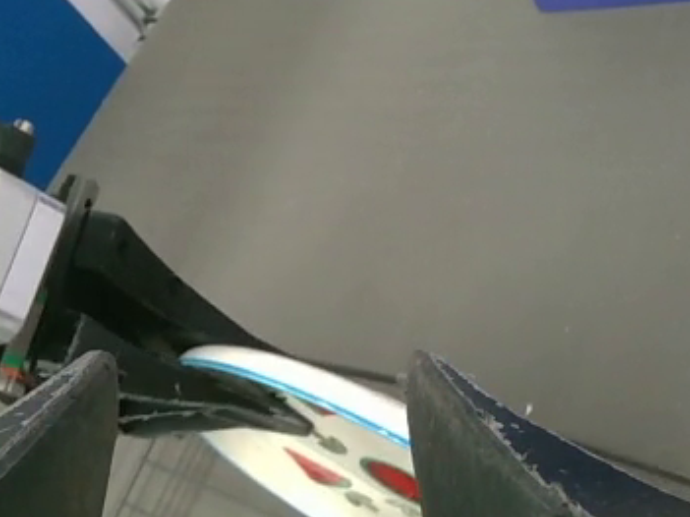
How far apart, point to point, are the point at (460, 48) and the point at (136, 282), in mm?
433 mm

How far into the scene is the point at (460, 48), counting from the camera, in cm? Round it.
62 cm

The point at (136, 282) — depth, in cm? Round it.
26 cm

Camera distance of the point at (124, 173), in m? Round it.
0.76 m

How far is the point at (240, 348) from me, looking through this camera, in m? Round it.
0.27 m

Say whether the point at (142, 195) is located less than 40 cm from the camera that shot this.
Nope

